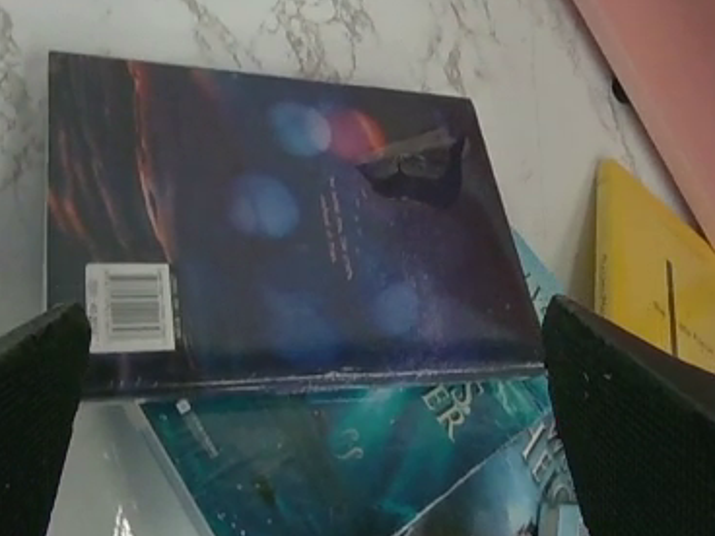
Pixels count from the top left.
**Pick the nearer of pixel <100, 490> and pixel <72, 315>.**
Pixel <72, 315>.

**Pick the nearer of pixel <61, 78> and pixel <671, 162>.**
Pixel <61, 78>.

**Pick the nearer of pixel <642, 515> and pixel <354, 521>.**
Pixel <642, 515>.

